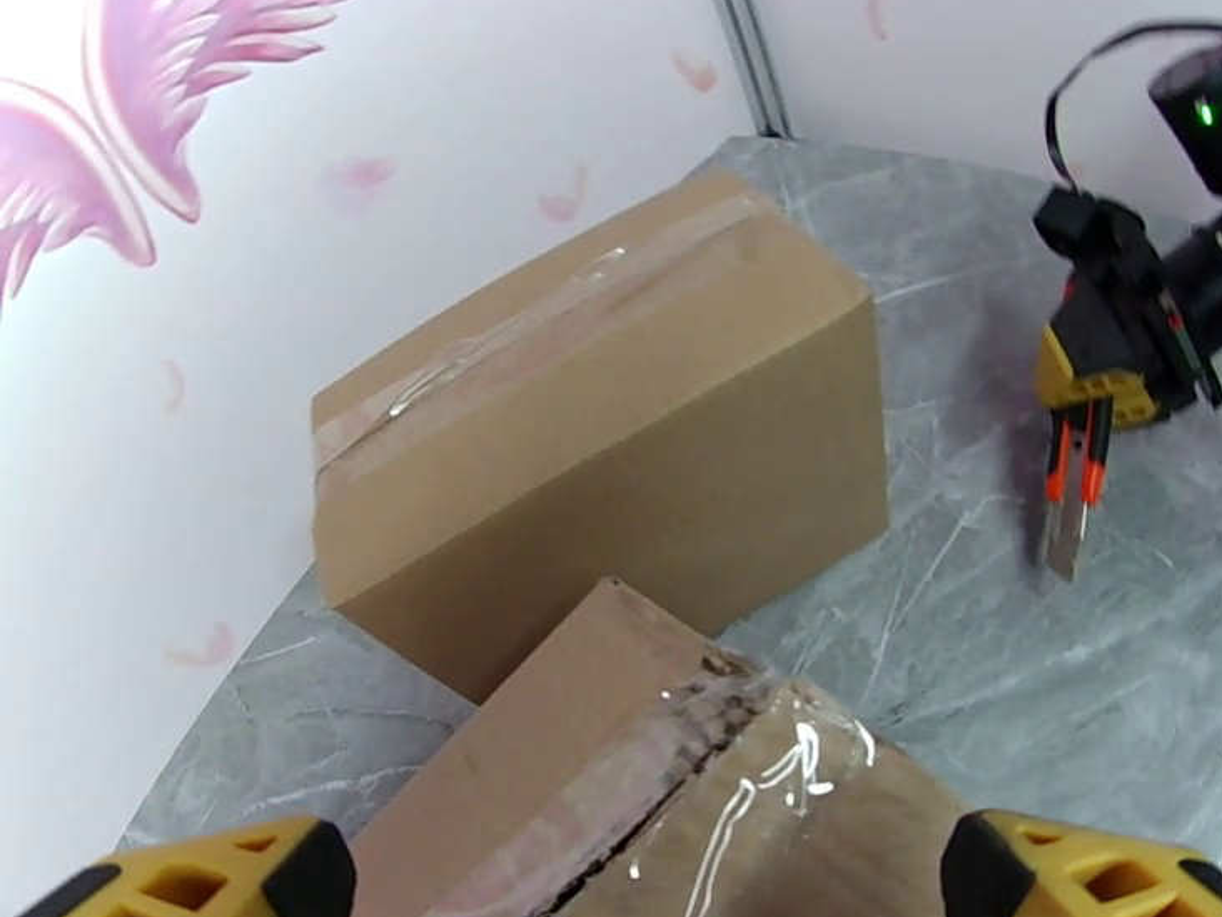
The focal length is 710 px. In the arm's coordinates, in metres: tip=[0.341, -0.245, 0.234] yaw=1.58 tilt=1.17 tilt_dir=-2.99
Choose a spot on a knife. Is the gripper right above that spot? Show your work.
Knife: pixel (1069, 495)
Where the gripper would land: (752, 900)
Offset right in the image ≈ 0.153 m
Offset up in the image ≈ 0.177 m
Image right, in the arm's axes = (cos(yaw), sin(yaw)) = (cos(1.58), sin(1.58)) = (-0.009, 1.000)
Image up, in the arm's axes = (-sin(yaw), cos(yaw)) = (-1.000, -0.009)
Move = offset right * image right + offset up * image up = 0.153 * (-0.009, 1.000) + 0.177 * (-1.000, -0.009) = (-0.178, 0.151) m
Target = tip + move = (0.341, -0.245) + (-0.178, 0.151) = (0.163, -0.094) m
Length of the move = sqrt((-0.178)^2 + 0.151^2) = 0.233 m
Lined up (within 0.02 m)? 0.233 >= 0.02, so no
